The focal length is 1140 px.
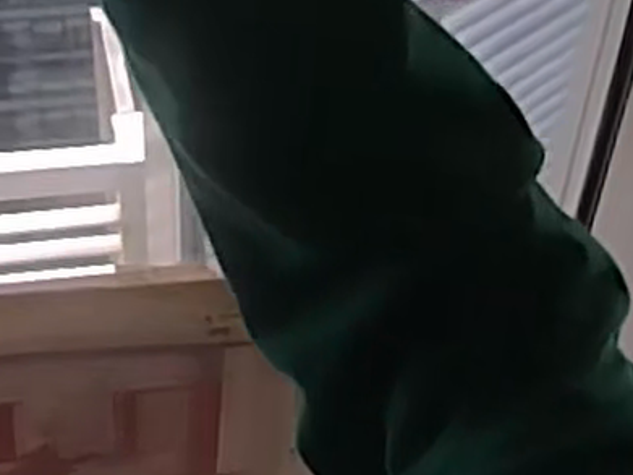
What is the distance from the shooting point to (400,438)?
1.101 ft

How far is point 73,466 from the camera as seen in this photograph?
0.71 m

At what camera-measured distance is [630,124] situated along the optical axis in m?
0.64

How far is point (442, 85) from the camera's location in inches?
12.67

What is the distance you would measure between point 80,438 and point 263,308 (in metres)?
0.38

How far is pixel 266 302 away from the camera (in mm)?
357

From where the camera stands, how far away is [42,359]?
67.1 cm

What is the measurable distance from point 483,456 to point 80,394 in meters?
0.43

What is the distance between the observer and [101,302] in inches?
25.98

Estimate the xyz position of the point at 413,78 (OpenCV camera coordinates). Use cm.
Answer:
(2.6, -4.3, 31.7)

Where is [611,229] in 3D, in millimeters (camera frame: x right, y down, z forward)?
(169, -4, 675)

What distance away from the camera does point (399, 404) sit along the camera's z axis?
0.34 m

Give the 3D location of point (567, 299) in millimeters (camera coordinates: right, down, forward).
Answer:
(70, 18, 327)

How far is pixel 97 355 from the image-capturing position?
67.6cm
